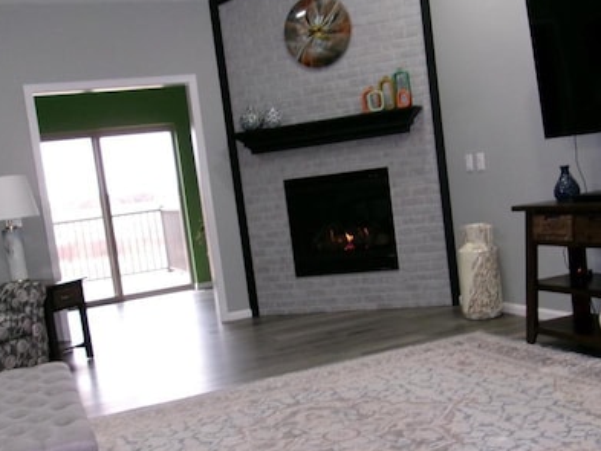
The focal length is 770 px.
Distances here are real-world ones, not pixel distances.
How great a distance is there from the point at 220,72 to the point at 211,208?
1.17 metres

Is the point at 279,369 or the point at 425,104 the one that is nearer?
the point at 279,369

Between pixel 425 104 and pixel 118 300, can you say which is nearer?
pixel 425 104

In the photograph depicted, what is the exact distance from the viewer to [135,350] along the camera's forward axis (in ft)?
19.0

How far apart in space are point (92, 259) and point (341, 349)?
5.33 m

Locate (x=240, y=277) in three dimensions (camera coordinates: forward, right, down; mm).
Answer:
(6746, -519, 457)

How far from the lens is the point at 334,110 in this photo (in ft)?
20.3

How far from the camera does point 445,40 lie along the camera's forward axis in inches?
217

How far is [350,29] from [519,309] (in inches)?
98.2

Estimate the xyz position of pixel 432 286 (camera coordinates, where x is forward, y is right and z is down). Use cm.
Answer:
(590, 102, 47)

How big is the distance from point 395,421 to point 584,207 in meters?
1.43

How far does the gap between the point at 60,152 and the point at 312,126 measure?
413cm

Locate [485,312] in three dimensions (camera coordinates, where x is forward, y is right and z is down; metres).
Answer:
(5.12, 1.25, 0.59)

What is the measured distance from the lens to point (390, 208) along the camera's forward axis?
6071mm

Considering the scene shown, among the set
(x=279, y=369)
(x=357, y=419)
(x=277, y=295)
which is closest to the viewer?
(x=357, y=419)

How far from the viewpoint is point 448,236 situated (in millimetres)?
5784

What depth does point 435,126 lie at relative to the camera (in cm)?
573

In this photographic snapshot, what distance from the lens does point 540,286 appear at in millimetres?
4206

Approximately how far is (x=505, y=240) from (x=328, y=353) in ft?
4.87

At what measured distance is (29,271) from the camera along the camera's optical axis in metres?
6.22

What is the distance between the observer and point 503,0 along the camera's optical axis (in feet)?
16.0

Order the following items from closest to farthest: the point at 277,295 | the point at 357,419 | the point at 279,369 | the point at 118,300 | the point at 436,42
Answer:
the point at 357,419
the point at 279,369
the point at 436,42
the point at 277,295
the point at 118,300

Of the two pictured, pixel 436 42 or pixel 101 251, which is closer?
pixel 436 42
